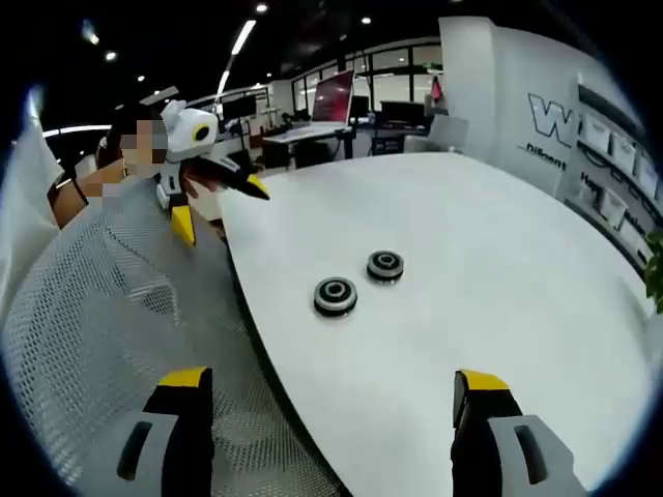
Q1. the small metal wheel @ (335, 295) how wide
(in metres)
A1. I'd say 0.041 m.

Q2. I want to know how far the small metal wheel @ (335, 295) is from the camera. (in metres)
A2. Around 0.208 m.

